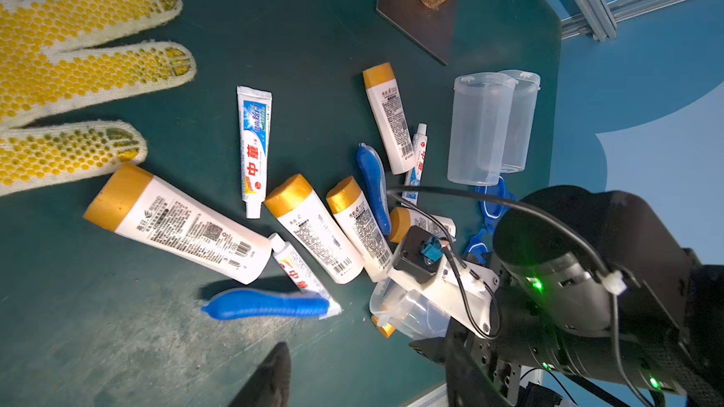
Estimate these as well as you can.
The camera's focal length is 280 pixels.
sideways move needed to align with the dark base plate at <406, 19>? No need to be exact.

0.05 m right

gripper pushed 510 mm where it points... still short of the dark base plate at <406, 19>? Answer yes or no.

no

